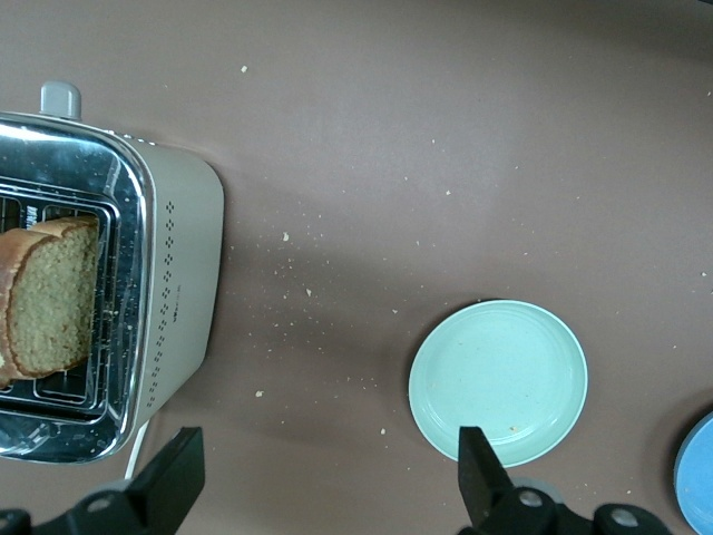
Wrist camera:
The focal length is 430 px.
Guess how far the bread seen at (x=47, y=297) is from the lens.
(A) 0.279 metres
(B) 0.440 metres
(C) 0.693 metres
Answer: A
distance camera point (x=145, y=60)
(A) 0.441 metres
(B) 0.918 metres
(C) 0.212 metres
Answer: A
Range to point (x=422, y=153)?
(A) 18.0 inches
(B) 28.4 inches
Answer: A
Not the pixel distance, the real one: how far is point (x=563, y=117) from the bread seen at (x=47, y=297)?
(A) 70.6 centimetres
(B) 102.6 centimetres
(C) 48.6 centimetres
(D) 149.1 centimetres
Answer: C
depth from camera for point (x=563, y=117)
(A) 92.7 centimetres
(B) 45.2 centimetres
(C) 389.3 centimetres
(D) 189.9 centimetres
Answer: B
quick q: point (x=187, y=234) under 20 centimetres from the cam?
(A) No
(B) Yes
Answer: A
